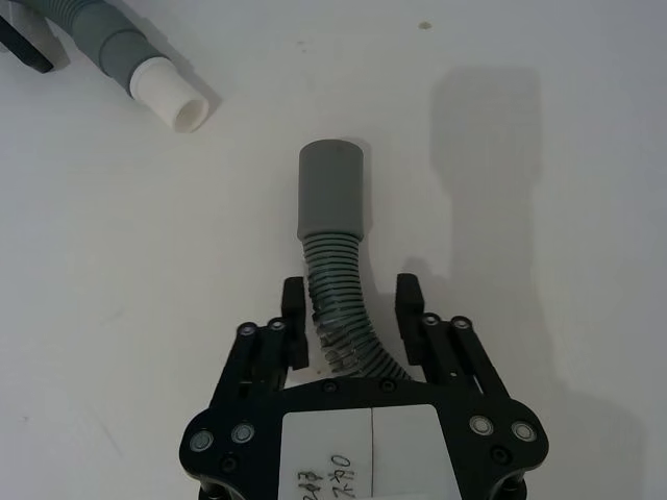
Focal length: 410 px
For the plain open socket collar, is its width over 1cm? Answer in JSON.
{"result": true}
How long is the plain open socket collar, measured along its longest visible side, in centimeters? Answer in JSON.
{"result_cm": 4.2}
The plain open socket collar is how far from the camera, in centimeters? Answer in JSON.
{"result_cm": 17.4}
